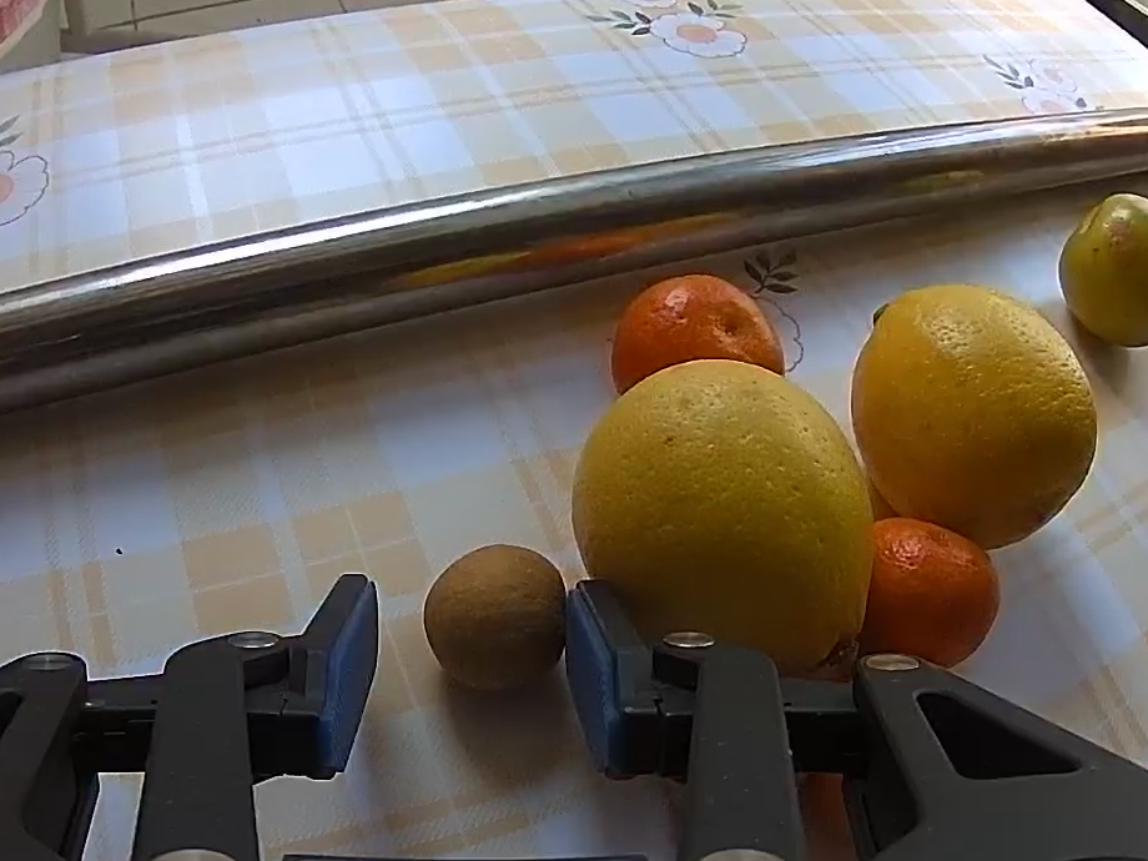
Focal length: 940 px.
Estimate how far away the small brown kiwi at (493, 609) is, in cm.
17.3
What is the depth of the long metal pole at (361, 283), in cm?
22.5
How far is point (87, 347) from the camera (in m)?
0.199
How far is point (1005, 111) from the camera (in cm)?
33.6
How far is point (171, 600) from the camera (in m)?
0.181
